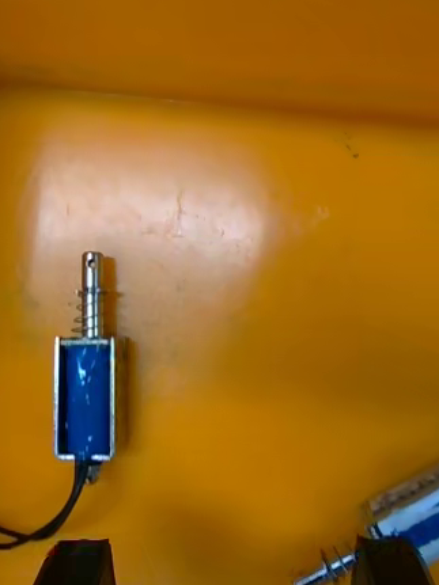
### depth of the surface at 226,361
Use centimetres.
14.3 centimetres

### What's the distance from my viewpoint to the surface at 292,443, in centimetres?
14.0 centimetres

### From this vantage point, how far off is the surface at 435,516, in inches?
4.8 inches

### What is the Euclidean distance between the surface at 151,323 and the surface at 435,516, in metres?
0.085 metres

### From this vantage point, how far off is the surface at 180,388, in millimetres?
144 millimetres

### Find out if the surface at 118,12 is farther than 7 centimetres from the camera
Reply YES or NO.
YES

